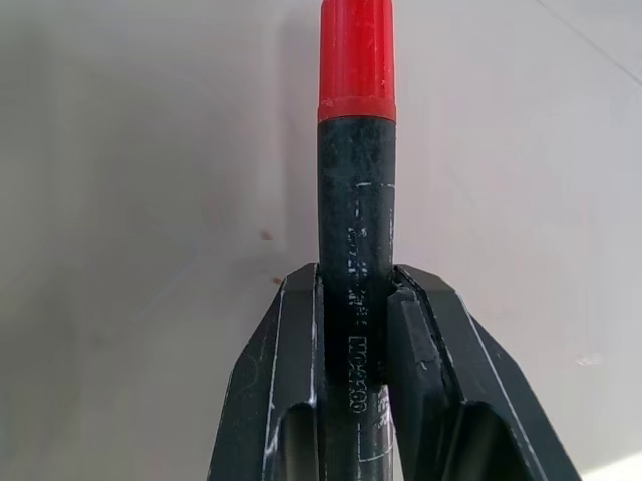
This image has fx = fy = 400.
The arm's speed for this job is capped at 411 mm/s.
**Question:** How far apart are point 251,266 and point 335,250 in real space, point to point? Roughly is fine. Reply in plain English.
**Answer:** ~0.03 m

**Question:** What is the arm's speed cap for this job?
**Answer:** 411 mm/s

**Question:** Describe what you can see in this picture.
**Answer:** A dark marker with a red cap is held between two black gripper fingers. Behind it is a plain, pale grey surface with a couple of small brownish specks. The marker's printed lettering is partly worn away.

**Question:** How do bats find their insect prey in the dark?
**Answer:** Most insect-eating bats make high-pitched calls and listen for the echoes that bounce back.

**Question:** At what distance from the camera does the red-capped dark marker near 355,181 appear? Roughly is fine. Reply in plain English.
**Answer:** It's about 0.08 m away.

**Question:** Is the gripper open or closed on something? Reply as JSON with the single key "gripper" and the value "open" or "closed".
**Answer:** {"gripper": "closed"}

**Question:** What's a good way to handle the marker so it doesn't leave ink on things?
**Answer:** Keep its cap pushed on firmly and hold it by the barrel.

